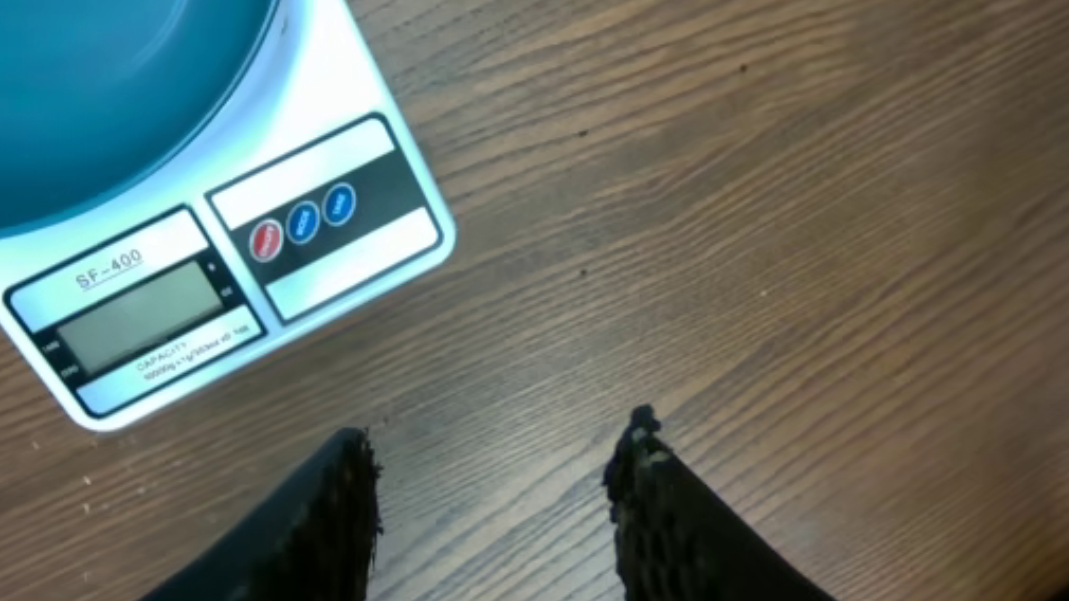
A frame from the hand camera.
Q: From this vantage point, how far off is the display at (x=172, y=299)?
(A) 492 millimetres
(B) 1007 millimetres
(C) 240 millimetres
A: (C) 240 millimetres
Q: the display at (x=172, y=299), width
Give it in millimetres.
A: 20 millimetres
Q: Give an estimate of the overall length of the display at (x=172, y=299).
(A) 32 millimetres
(B) 51 millimetres
(C) 82 millimetres
A: (B) 51 millimetres
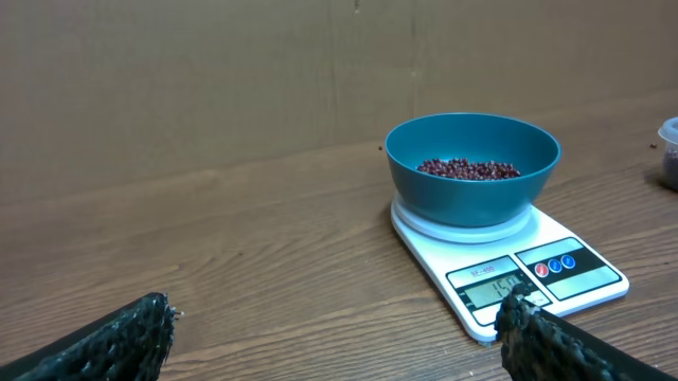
Q: From this vantage point, how far off is the bowl at (x=477, y=137)?
(A) 113 millimetres
(B) 414 millimetres
(C) 217 millimetres
(D) 791 millimetres
A: (B) 414 millimetres
Q: the bowl at (x=477, y=137), width
(A) 135 millimetres
(B) 239 millimetres
A: (A) 135 millimetres
